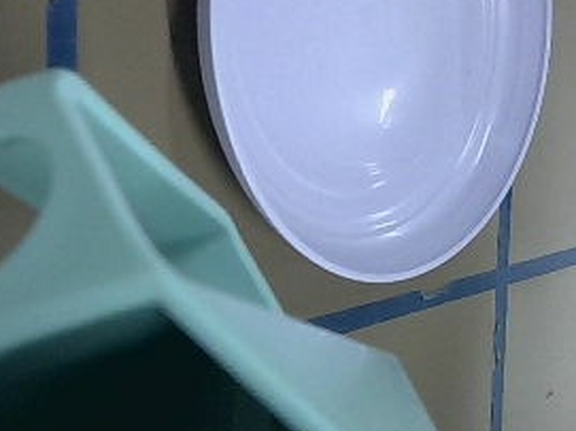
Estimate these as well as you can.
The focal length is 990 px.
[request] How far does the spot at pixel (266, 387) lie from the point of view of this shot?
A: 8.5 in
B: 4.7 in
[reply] B
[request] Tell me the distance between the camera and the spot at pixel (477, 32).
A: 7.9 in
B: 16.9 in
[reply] B
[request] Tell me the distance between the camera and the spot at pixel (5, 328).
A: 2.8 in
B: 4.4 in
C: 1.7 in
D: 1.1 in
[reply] B
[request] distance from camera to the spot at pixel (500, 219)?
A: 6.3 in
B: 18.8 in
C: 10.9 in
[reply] B
